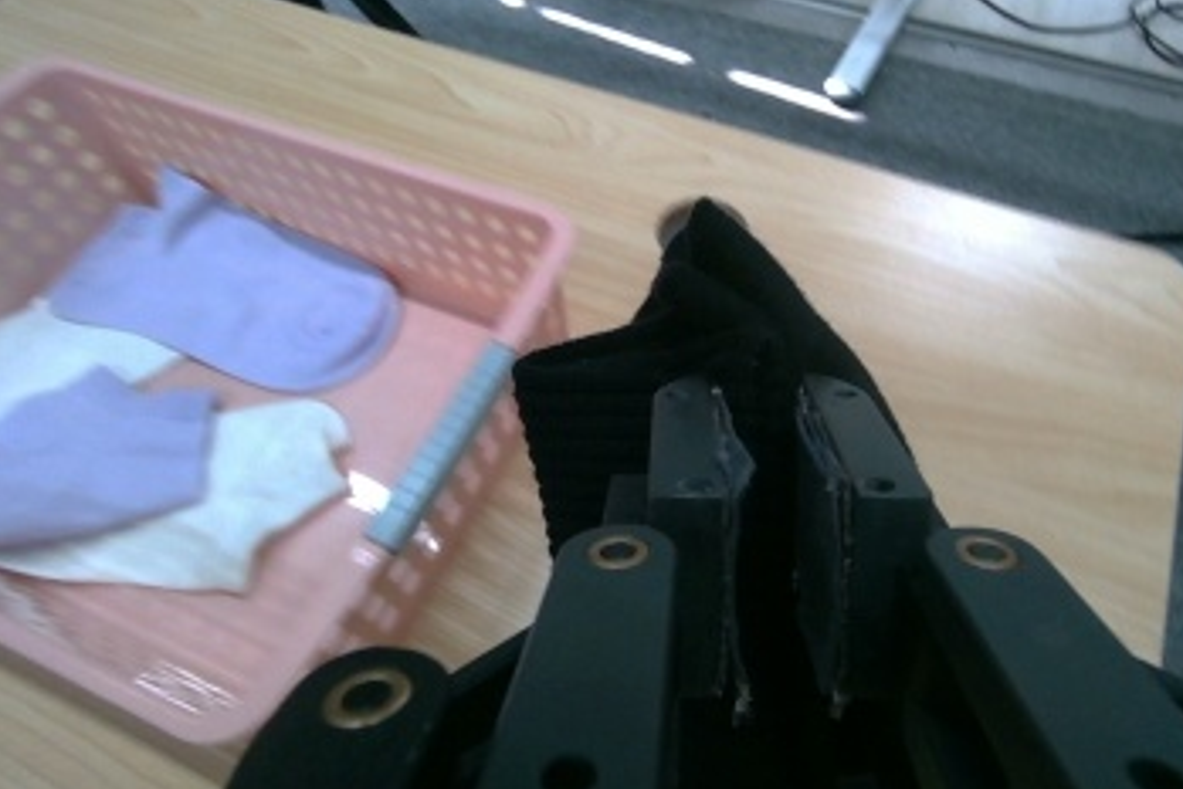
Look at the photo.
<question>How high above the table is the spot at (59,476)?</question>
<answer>2.4cm</answer>
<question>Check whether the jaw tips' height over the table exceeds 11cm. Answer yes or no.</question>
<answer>Yes</answer>
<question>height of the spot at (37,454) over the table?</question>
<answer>2.2cm</answer>
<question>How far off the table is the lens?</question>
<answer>29.8cm</answer>
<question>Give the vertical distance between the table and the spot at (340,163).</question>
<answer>7.5cm</answer>
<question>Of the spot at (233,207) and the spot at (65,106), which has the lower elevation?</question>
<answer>The spot at (233,207)</answer>
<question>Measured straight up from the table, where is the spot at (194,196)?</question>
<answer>2.6cm</answer>
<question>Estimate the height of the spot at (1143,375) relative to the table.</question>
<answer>0.0cm</answer>
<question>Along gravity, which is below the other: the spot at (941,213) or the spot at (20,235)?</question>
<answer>The spot at (941,213)</answer>
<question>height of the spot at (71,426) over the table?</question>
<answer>1.7cm</answer>
